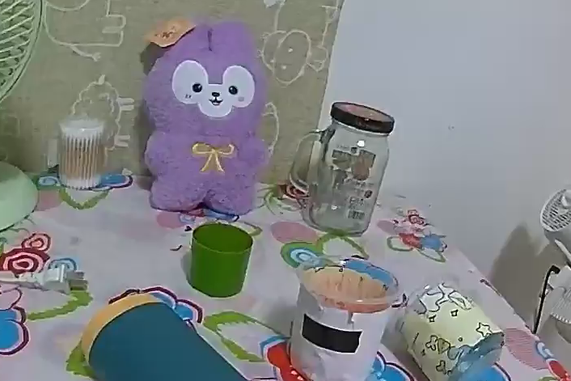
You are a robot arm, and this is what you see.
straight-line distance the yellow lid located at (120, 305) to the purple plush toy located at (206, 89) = 0.295 m
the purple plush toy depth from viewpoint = 0.506 m
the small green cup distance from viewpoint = 0.441 m
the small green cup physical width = 0.047 m
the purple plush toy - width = 0.118 m
